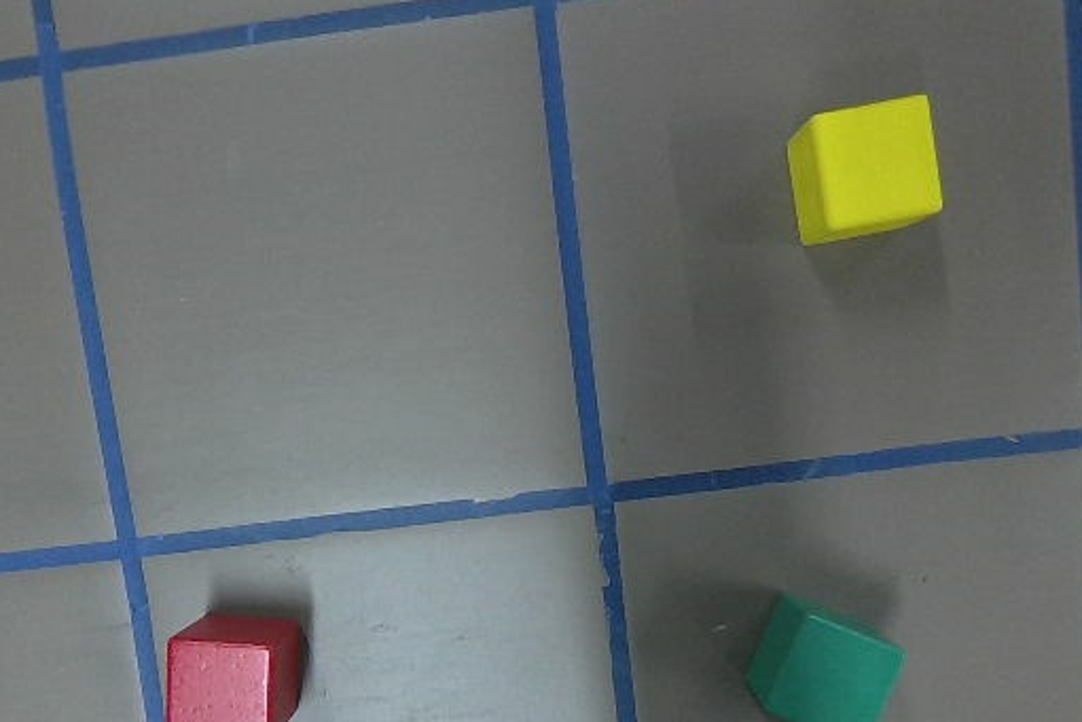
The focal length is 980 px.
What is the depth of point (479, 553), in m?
0.493
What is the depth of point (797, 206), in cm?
45.7
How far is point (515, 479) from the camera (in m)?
0.486
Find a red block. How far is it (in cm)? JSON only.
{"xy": [236, 665], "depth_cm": 45.3}
